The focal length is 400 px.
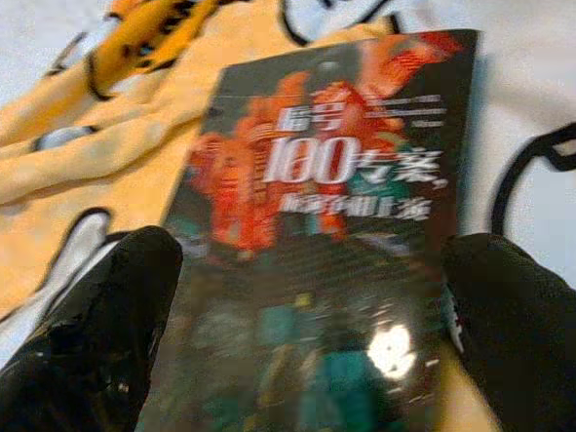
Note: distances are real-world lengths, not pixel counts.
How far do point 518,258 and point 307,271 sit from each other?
0.094 metres

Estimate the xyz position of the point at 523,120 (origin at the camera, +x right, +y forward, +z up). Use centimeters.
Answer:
(9.6, 16.1, 3.9)

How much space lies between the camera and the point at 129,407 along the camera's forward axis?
0.219 ft

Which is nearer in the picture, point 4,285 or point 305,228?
point 305,228

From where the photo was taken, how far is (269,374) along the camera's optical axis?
0.155 m

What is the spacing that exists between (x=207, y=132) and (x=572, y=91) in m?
0.172

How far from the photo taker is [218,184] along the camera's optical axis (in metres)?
0.204

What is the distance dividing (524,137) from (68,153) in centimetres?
26.7

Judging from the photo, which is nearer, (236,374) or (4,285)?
(236,374)

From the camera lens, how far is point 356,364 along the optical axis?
0.143m

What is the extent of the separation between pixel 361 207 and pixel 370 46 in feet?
0.294

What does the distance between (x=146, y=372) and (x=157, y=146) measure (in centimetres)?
20.1

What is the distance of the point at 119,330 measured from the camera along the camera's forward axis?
67 mm

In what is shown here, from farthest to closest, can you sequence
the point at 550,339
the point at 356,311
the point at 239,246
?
the point at 239,246
the point at 356,311
the point at 550,339

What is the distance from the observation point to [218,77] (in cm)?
24.6

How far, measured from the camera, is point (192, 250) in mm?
194

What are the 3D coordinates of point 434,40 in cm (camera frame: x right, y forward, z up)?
(6.9, 18.6, 8.3)

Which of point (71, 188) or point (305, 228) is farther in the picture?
point (71, 188)

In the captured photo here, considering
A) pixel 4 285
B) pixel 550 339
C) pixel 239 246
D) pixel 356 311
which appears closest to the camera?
pixel 550 339

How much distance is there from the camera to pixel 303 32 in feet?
0.775

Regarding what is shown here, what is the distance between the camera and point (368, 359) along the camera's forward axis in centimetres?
14.2

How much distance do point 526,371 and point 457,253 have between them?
0.105 feet

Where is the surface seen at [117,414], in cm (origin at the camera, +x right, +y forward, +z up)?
(-2.8, 6.4, -3.3)
